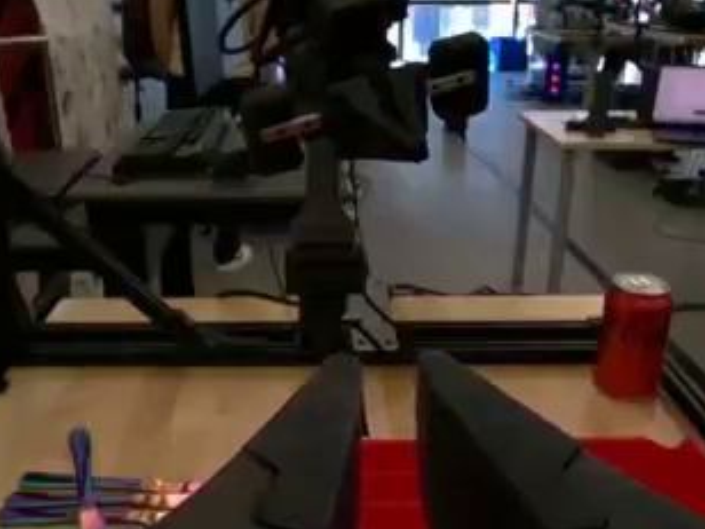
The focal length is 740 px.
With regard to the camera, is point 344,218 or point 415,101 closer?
point 415,101

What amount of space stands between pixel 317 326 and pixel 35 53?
1.777 meters

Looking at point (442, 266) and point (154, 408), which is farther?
point (442, 266)

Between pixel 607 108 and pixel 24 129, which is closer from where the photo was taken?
pixel 24 129

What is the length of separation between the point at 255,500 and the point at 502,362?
0.797m

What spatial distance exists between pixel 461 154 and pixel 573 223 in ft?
4.081

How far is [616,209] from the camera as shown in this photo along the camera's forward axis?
3895mm

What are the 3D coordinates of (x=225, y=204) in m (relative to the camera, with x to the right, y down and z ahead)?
(-0.190, -0.089, 1.097)

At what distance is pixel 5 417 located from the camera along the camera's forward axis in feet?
2.334

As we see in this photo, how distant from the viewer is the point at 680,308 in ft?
9.495

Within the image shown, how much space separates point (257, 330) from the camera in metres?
0.859

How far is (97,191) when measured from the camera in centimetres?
111.1

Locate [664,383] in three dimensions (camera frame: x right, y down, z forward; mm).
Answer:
(321, 122, 788)

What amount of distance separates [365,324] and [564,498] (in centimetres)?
80.0

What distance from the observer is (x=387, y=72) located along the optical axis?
0.493 m

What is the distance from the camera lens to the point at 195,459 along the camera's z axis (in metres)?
0.667

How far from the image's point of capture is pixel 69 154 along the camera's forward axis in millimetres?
1291
